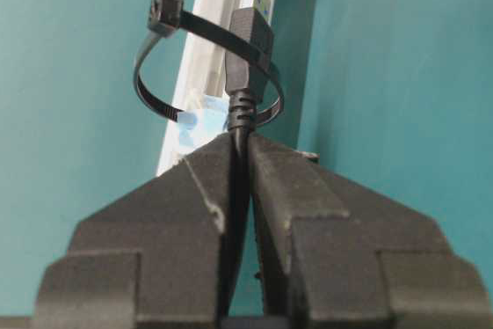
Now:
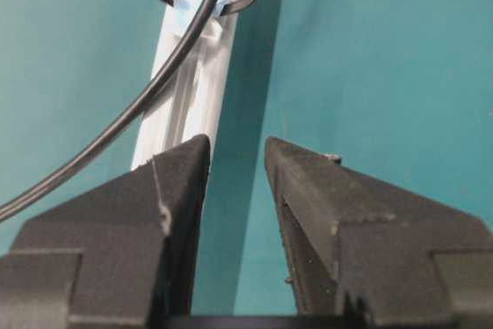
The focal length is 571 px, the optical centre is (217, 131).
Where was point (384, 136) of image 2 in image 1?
hidden
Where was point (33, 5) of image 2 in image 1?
[14, 114]
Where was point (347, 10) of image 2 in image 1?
[379, 113]
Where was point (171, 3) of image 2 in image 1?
[174, 118]
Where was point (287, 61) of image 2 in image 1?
hidden
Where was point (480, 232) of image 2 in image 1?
on the gripper
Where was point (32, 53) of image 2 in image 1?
[10, 171]
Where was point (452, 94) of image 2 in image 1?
out of view
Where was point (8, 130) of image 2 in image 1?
out of view
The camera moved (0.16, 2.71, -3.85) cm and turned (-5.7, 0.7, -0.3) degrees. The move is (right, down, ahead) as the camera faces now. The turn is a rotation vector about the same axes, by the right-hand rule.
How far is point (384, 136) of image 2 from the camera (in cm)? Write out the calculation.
In image 1: hidden, so can't triangulate
Depth: about 25.4 cm
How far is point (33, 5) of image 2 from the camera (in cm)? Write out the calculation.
In image 1: (14, 114)
Lens distortion: small
Without the rotation = (14, 114) rotated by (5.7, -0.7, 0.3) degrees = (5, 55)
Shift in y = 55 - 5 = 50 px
Pixels from centre = 55 - 131 = -76 px
Depth = (focal length * move down - pixels from centre * move ahead) / shift = (571 * 2.71 - (-76) * (-3.85)) / 50 = (1547.41 - 292.6) / 50 = 1254.81 / 50 = 25.1 cm
